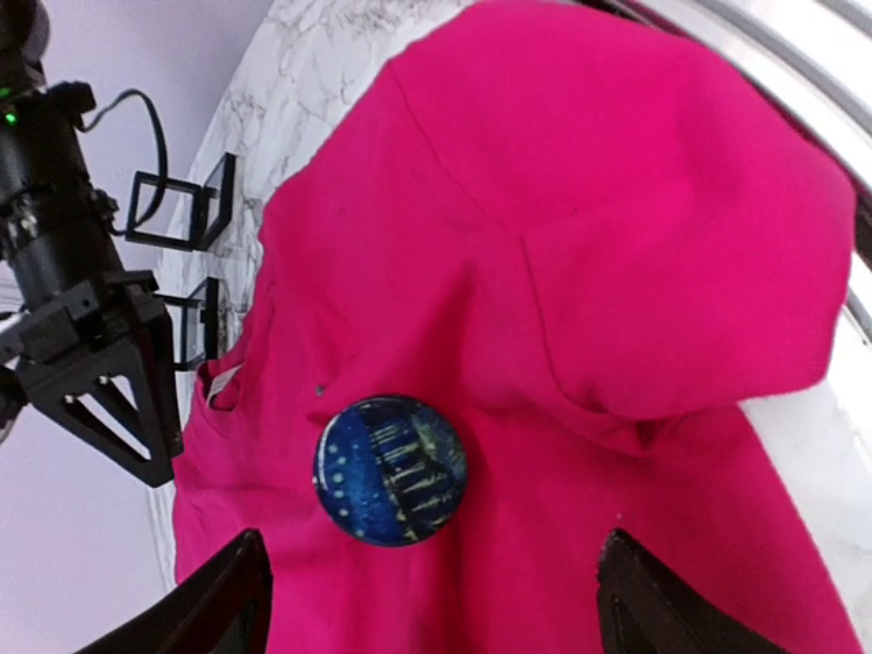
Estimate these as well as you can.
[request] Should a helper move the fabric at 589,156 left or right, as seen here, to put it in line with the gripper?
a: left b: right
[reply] a
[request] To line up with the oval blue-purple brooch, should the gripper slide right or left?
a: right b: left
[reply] b
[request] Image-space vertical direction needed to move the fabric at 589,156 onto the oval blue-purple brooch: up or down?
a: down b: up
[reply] a
